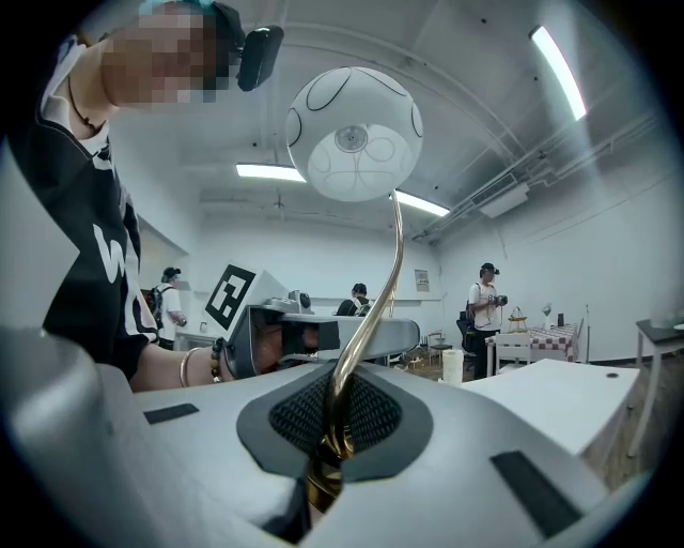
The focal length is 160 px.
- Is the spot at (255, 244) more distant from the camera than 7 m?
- no
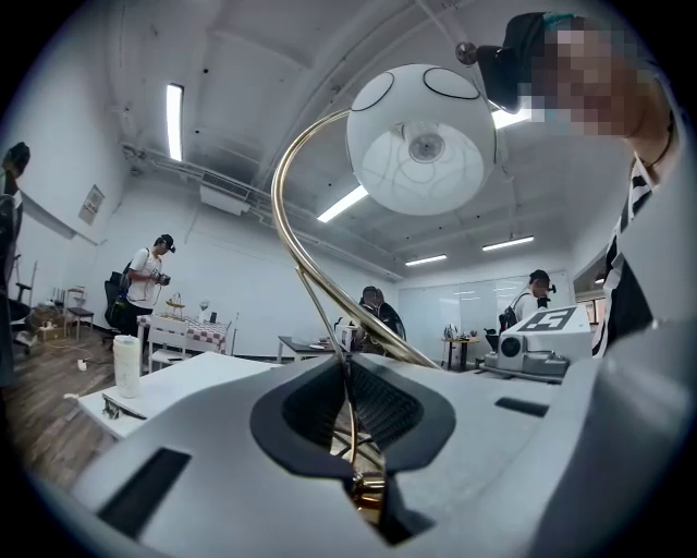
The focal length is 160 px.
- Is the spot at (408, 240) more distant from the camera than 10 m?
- no
